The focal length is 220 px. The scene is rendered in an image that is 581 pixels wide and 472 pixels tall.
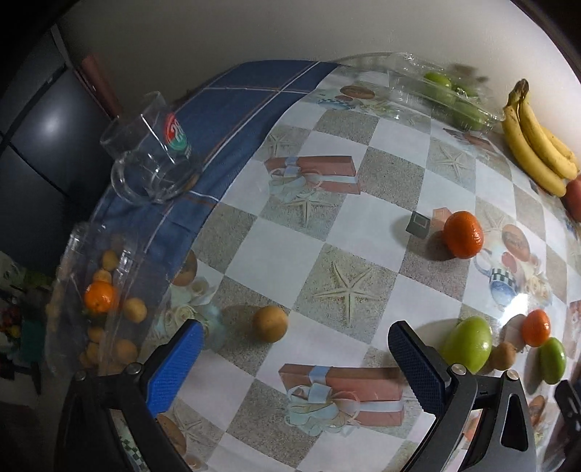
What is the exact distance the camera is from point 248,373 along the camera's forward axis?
152 millimetres

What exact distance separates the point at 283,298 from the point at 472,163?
0.870 ft

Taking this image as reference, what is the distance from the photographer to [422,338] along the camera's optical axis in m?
0.143

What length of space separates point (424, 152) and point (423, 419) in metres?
0.260

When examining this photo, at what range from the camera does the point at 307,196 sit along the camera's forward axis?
20.0 cm

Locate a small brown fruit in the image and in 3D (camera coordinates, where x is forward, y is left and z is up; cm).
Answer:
[269,322], at (14.5, 1.6, -4.5)

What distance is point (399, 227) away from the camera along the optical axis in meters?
0.177

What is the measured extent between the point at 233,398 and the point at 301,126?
284 mm

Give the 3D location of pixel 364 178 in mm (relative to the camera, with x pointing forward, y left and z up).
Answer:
(198, -68, 74)

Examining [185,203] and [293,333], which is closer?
[293,333]

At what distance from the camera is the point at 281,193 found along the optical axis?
0.206 m

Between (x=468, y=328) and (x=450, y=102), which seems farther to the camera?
(x=450, y=102)

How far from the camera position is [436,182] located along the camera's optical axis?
0.186 meters

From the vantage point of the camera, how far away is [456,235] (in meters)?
0.140

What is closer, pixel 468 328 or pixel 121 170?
pixel 468 328

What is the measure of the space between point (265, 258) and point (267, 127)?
17.9 centimetres

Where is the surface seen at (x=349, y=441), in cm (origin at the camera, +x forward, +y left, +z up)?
(12.1, -4.1, -14.0)

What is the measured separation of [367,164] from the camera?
0.667 ft
